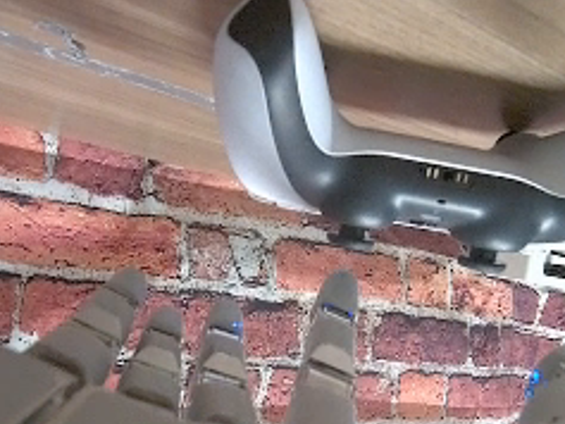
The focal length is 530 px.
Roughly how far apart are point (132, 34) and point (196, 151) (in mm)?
238

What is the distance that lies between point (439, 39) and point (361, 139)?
39 millimetres

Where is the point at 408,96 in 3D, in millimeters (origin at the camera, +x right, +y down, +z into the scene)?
(50, -41, 223)

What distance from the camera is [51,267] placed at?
1.628ft

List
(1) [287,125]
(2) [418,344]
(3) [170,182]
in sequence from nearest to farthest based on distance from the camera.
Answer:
(1) [287,125], (3) [170,182], (2) [418,344]

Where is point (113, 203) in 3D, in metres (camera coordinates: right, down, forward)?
(-0.168, -0.004, 0.531)

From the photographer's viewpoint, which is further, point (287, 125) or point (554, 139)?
point (554, 139)

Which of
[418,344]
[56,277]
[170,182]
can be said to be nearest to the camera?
[56,277]

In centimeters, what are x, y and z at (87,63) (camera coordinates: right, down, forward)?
(-8.9, -6.0, 25.2)

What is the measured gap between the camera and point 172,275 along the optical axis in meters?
0.53

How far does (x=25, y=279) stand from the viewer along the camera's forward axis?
0.48m

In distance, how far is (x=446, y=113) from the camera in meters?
0.23

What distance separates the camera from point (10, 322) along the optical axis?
46.7 cm

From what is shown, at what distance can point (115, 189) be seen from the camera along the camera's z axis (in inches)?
21.05

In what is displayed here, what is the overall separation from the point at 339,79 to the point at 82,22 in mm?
97

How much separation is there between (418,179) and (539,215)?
0.04 metres

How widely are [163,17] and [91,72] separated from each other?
93 millimetres

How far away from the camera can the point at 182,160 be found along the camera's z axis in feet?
1.64

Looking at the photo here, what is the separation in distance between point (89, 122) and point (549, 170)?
325mm

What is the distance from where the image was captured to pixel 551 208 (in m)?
0.16

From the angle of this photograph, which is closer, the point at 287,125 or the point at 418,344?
the point at 287,125

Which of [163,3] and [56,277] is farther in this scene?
[56,277]

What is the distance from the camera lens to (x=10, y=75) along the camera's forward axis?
0.976 ft
